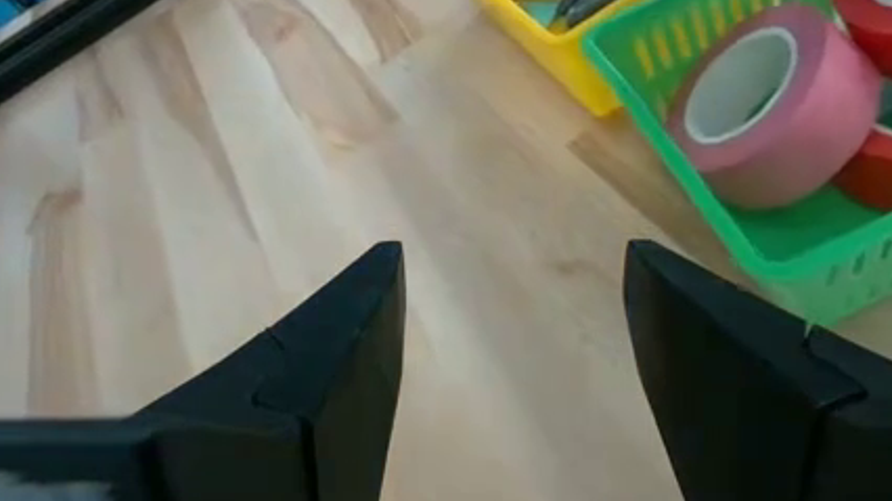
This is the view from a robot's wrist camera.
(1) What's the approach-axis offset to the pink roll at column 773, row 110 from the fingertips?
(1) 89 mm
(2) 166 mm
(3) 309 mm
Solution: (1) 89 mm
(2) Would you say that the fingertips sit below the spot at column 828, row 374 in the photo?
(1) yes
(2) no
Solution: (2) no
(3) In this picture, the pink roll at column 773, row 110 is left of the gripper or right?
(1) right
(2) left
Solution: (1) right
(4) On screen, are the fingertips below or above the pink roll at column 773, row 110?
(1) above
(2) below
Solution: (2) below
